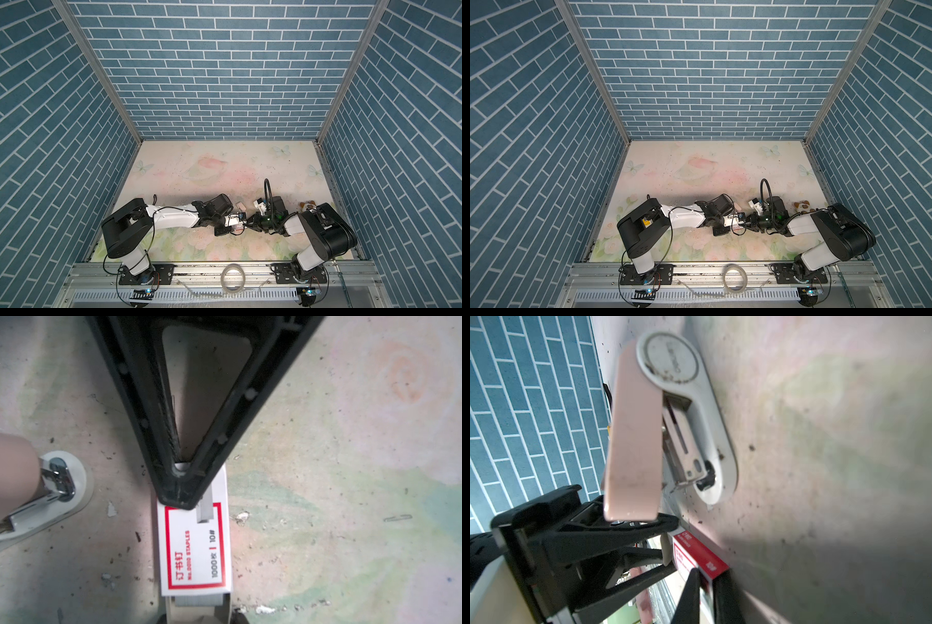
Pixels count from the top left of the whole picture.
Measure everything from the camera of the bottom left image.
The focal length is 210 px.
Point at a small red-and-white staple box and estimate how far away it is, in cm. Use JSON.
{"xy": [193, 547], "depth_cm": 8.9}
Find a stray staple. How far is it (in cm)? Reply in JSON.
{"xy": [396, 518], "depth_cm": 9.7}
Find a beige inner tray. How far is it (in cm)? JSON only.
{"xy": [200, 621], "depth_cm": 9.5}
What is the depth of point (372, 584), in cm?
9.6
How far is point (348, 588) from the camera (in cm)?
9.6
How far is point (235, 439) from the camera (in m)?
0.07
